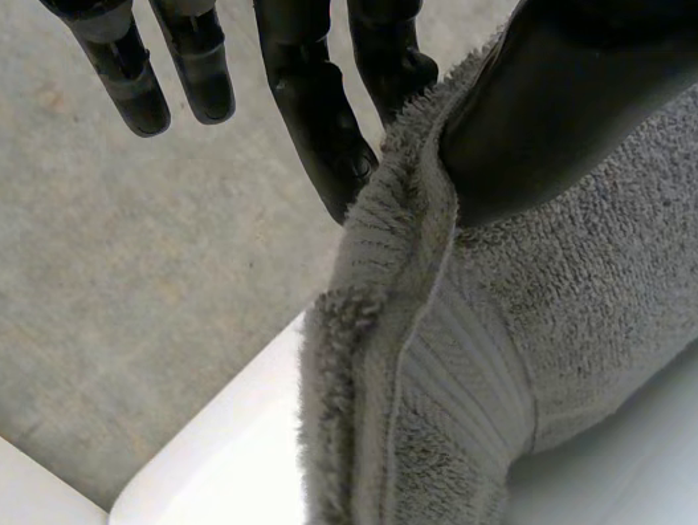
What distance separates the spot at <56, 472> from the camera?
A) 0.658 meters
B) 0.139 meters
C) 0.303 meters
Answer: A)
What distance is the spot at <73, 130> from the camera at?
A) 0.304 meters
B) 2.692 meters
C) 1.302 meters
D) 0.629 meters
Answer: D)
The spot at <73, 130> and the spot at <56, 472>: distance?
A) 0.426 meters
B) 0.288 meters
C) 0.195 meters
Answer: A)
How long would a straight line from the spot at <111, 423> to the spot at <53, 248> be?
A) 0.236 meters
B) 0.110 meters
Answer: A)
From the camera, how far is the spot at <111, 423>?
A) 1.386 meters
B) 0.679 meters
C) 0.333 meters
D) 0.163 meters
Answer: B)
